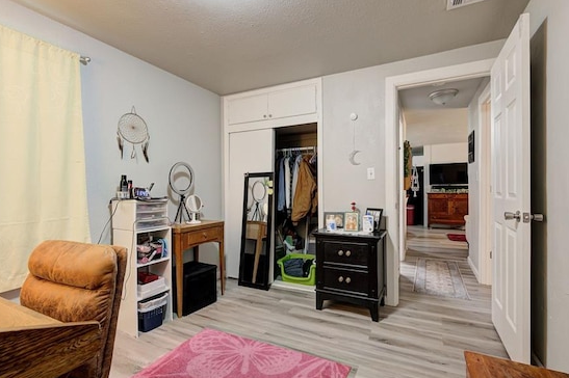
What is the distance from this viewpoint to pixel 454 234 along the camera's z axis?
6231 mm

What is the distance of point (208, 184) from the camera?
3.33 m

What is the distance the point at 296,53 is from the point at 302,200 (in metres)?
1.66

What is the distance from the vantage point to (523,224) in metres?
1.45

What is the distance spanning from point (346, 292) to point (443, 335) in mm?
761

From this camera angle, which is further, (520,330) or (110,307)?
(520,330)

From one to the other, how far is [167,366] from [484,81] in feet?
12.1

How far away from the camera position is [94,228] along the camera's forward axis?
2226 mm

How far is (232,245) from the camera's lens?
3452mm

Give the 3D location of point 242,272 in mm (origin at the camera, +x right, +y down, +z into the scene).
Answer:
(-473, 964, 3235)

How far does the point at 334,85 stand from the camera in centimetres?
287

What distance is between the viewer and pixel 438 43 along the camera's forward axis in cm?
223

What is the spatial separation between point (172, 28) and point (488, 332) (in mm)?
3280

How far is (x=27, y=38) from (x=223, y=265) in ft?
7.57

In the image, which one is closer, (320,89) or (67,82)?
(67,82)

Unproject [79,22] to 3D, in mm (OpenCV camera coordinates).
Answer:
(-1449, -1185, 2009)

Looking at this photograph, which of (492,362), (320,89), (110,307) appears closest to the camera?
(492,362)

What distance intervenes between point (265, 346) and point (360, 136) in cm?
201

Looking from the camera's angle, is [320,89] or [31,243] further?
[320,89]

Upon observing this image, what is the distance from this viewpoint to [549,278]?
1465mm

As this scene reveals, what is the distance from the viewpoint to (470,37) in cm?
215

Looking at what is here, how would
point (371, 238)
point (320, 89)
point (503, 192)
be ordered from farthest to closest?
1. point (320, 89)
2. point (371, 238)
3. point (503, 192)

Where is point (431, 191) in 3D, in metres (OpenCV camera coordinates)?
(4.09, 0.07, 7.61)
